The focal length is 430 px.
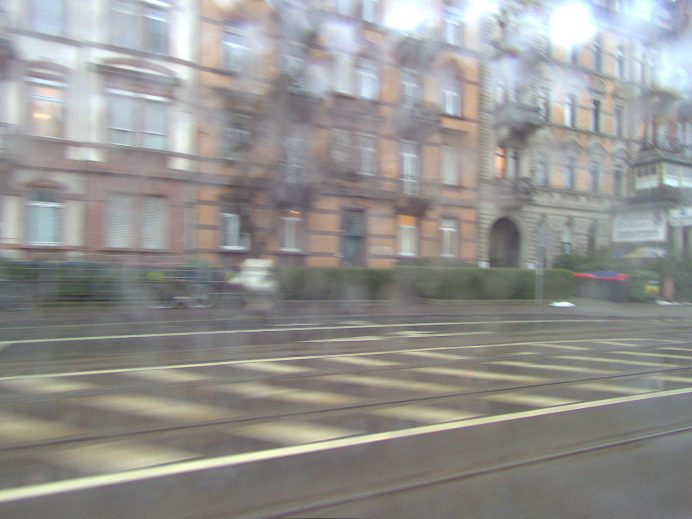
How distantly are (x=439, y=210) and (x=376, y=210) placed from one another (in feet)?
12.5

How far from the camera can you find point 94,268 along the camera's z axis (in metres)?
11.9

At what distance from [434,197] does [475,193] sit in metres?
3.57

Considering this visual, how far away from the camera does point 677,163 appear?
92.1ft

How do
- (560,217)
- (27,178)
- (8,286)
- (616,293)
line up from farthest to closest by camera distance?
1. (560,217)
2. (616,293)
3. (27,178)
4. (8,286)

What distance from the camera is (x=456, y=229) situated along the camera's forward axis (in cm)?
2311

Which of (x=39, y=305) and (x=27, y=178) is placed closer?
(x=39, y=305)

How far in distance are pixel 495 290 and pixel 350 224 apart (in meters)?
8.14

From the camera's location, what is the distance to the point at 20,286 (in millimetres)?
10974

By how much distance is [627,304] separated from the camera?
57.4 feet

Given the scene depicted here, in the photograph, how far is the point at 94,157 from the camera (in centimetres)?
1546

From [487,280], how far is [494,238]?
11593 millimetres

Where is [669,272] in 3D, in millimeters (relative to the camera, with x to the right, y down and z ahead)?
(15068, 577, 20672)

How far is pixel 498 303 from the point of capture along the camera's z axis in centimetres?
1706

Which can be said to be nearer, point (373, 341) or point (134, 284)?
point (134, 284)

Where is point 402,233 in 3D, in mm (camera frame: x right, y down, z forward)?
(2861, -1250, 21890)

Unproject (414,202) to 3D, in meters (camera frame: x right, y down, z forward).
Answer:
(3.45, -2.81, 21.96)

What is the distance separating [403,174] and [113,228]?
1351 centimetres

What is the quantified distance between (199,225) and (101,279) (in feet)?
19.0

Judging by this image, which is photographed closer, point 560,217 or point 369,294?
point 369,294

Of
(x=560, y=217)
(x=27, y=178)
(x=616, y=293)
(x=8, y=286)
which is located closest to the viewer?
(x=8, y=286)

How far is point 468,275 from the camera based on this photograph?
16299mm

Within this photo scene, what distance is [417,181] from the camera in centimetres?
2202
